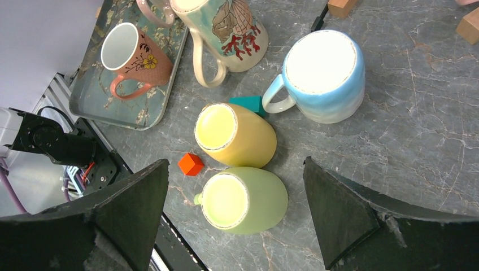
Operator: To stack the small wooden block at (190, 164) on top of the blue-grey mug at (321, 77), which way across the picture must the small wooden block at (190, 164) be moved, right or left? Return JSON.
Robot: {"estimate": "right"}
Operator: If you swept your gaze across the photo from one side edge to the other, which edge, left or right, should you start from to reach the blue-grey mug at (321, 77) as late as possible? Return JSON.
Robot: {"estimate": "left"}
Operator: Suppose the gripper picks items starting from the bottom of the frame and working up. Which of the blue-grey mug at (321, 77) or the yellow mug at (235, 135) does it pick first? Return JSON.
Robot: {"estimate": "the yellow mug"}
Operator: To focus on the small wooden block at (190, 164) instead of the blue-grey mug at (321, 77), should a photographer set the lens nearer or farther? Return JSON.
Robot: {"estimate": "farther"}
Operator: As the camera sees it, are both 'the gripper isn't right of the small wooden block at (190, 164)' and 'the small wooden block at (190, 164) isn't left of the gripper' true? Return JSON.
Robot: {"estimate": "no"}
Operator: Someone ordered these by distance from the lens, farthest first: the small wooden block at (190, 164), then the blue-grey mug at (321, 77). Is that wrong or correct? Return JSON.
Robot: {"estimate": "correct"}
